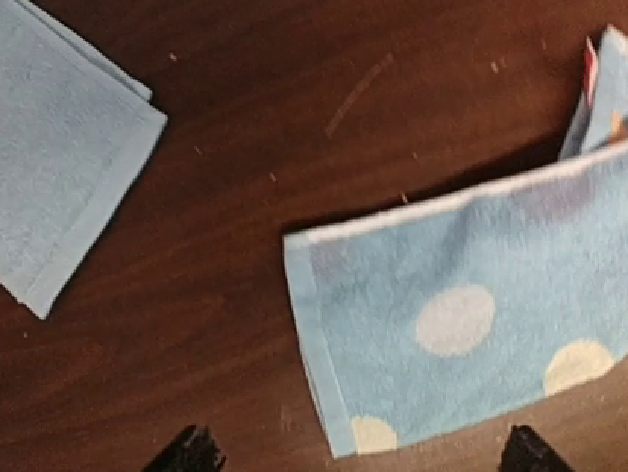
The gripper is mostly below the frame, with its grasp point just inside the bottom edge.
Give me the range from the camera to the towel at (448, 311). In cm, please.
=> 26.7
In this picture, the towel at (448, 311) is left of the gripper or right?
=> right
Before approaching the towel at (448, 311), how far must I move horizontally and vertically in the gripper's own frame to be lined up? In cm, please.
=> 5.0 to the right and 8.2 down
